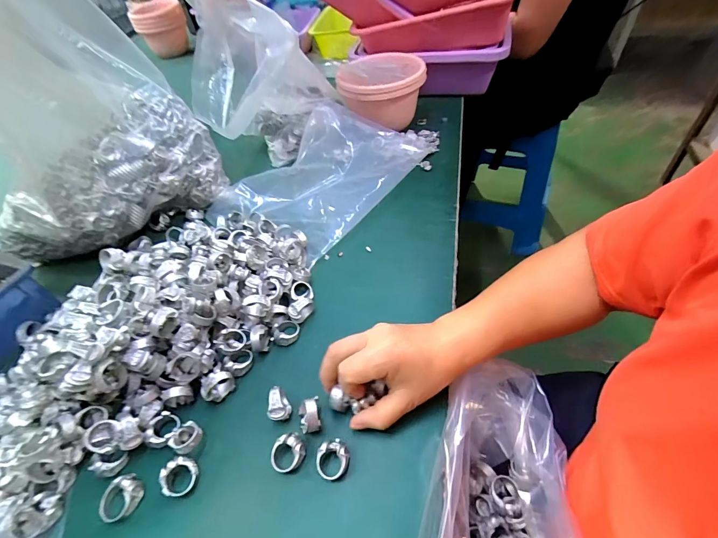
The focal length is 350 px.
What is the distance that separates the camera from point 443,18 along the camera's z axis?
54.9 centimetres

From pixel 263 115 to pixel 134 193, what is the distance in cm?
26.4

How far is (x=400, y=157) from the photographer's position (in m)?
0.568

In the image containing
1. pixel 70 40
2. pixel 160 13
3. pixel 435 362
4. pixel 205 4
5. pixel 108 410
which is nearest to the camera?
pixel 435 362

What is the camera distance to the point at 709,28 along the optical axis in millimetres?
1419

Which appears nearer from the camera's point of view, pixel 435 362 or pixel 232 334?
pixel 435 362

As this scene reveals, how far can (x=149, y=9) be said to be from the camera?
1.107 meters

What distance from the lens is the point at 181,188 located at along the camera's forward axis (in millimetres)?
505

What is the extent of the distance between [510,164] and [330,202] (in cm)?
105.4

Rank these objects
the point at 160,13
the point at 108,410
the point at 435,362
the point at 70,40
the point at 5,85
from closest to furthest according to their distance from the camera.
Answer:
the point at 435,362 → the point at 108,410 → the point at 70,40 → the point at 5,85 → the point at 160,13

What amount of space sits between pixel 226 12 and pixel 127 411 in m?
1.144

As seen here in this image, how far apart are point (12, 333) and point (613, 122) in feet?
6.640

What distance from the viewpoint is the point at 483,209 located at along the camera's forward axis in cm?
123.0

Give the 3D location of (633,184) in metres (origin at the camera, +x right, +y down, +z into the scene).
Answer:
(1.066, -0.330, 1.355)

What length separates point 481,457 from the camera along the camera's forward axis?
36.5 centimetres

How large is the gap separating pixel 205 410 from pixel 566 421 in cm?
37.3

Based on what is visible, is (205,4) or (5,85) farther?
(205,4)

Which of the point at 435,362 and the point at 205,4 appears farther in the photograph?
the point at 205,4

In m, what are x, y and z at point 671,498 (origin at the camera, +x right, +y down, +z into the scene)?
(0.164, 0.120, 0.182)

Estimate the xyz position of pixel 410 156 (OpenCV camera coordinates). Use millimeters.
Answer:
(83, -182, 564)

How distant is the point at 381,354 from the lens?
27.3cm

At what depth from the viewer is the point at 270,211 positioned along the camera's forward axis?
0.511 m

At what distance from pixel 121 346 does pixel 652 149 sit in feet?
6.191
